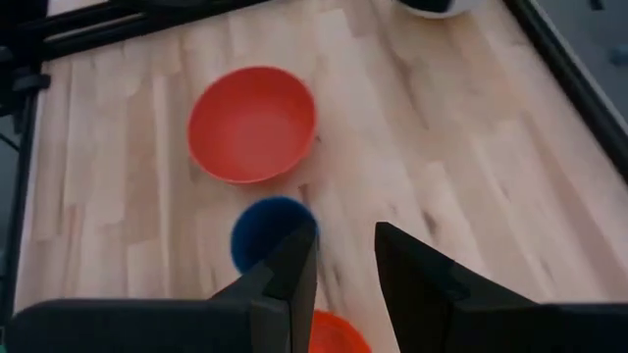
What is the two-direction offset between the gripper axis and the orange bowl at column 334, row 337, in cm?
In gripper coordinates, pointing the fingers straight at the orange bowl at column 334, row 337 calls for a shift of 0.9 centimeters right and 21.4 centimeters down.

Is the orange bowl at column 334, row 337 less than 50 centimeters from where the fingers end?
yes

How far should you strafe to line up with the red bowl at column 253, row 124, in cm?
Estimate: 9.2 centimeters left.

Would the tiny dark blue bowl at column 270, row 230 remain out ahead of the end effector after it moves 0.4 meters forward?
no

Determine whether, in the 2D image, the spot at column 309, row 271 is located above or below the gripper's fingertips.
In the 2D image, the spot at column 309, row 271 is below the gripper's fingertips.

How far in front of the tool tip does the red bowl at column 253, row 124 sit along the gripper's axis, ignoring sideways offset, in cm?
Something like 32.0 centimeters.

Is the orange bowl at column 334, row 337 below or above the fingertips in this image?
The orange bowl at column 334, row 337 appears below the fingertips in the image.

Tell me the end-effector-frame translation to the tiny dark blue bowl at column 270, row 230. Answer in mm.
It's 56 millimeters left, 105 millimeters down and 185 millimeters forward.

